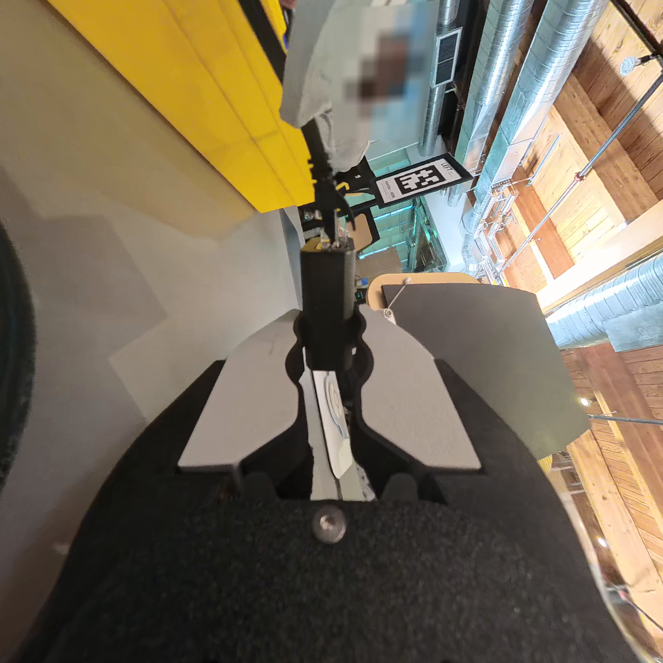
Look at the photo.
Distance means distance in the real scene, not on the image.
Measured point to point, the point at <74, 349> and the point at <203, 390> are 68 mm apart.
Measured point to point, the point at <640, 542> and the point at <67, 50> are 6431 mm apart.
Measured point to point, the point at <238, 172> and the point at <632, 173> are 3914 mm apart.
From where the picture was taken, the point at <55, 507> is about 89 mm away.
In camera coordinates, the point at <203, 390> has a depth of 81 mm.
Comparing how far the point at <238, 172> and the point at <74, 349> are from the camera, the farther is the point at <238, 172>.
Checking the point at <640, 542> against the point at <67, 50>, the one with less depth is the point at <67, 50>.
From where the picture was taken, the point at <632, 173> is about 2584 mm away.
